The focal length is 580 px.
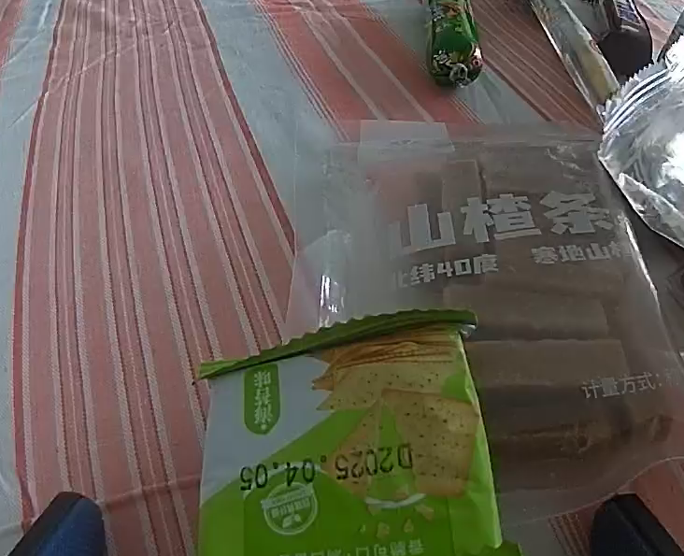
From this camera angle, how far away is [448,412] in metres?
0.097

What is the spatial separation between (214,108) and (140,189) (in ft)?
0.171

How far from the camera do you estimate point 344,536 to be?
0.086m

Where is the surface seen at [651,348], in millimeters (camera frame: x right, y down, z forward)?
(68, 14, 114)

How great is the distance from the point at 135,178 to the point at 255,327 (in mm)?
81

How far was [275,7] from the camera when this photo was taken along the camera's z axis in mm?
289

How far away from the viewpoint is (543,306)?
0.124 meters

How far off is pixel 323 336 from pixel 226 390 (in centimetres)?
2.2

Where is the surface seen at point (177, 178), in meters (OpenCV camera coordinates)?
(-0.056, -0.034, 0.189)

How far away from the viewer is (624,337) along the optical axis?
0.380ft

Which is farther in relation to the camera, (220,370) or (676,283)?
(676,283)

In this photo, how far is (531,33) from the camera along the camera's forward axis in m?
0.275

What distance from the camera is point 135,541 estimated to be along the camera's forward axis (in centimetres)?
10.9

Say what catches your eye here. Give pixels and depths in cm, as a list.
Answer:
- green sausage-shaped snack [449,34]: 22.0 cm
- long thin packet [556,29]: 24.6 cm
- striped tablecloth [113,214]: 17.8 cm
- dark packet [617,19]: 25.4 cm
- green cracker packet [351,472]: 9.3 cm

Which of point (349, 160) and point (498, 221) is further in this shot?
point (349, 160)

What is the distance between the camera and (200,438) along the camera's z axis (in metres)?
0.126

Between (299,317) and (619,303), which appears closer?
(619,303)

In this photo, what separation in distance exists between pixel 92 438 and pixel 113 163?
0.111 m
